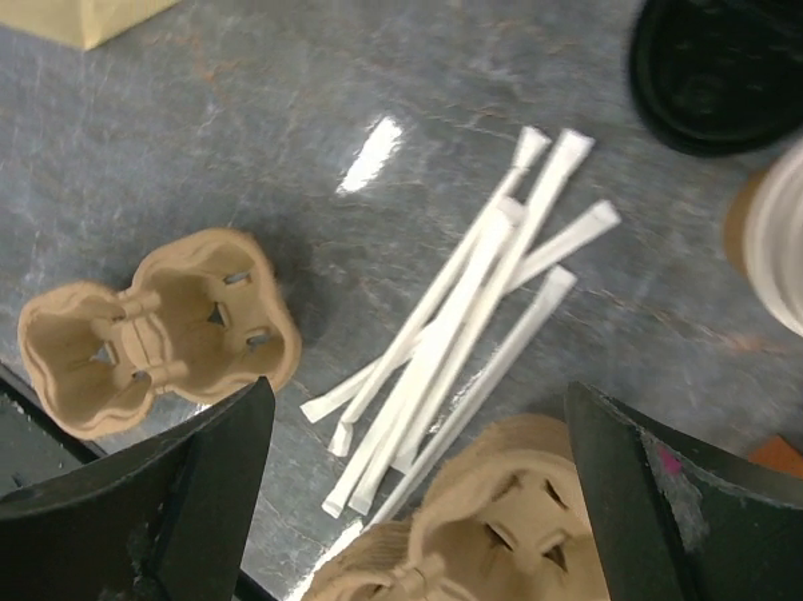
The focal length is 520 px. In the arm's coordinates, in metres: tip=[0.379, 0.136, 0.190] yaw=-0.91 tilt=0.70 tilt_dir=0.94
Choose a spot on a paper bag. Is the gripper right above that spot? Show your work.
Paper bag: at (78, 23)
Spot straight below the gripper: (485, 302)
Gap right in the picture ≈ -0.249 m
Gap up in the picture ≈ 0.168 m
Picture right, in the arm's axes = (cos(yaw), sin(yaw)) = (cos(-0.91), sin(-0.91)) = (0.614, -0.790)
Picture up, in the arm's axes = (-sin(yaw), cos(yaw)) = (0.790, 0.614)
Move = gap right · picture right + gap up · picture up = -0.249 · (0.614, -0.790) + 0.168 · (0.790, 0.614) = (-0.020, 0.300) m
New position = tip + move = (0.379, 0.136) + (-0.020, 0.300) = (0.359, 0.436) m
Distance to move = √((-0.020)² + 0.300²) = 0.301 m
Lined up (within 0.02 m)? 0.301 ≥ 0.02, so no
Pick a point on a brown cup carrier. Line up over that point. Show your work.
Brown cup carrier: at (201, 326)
Spot straight below the gripper: (485, 302)
Gap right in the picture ≈ -0.191 m
Gap up in the picture ≈ -0.021 m
Picture right, in the arm's axes = (cos(yaw), sin(yaw)) = (cos(-0.91), sin(-0.91)) = (0.614, -0.790)
Picture up, in the arm's axes = (-sin(yaw), cos(yaw)) = (0.790, 0.614)
Move = gap right · picture right + gap up · picture up = -0.191 · (0.614, -0.790) + (-0.021) · (0.790, 0.614) = (-0.134, 0.138) m
New position = tip + move = (0.379, 0.136) + (-0.134, 0.138) = (0.245, 0.274) m
Distance to move = √((-0.134)² + 0.138²) = 0.192 m
Lined up before the move (within 0.02 m)? 0.192 ≥ 0.02, so no
